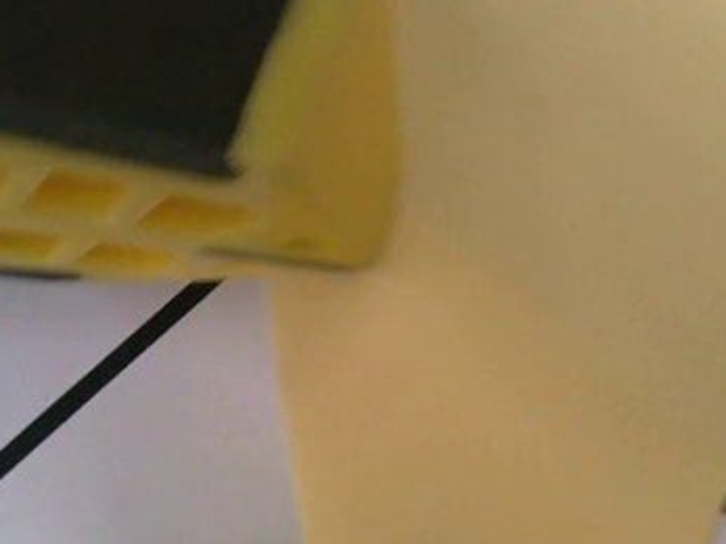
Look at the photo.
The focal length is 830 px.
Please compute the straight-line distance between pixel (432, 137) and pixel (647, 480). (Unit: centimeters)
The distance is about 7.0 centimeters.
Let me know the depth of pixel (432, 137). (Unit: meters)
Approximately 0.153 meters.
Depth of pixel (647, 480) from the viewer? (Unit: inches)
I'd say 4.9 inches.
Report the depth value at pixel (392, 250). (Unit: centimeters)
Close to 14.3 centimeters.
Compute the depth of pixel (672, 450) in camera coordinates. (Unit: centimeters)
12.6 centimeters, roughly.
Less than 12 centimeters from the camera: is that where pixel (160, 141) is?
yes
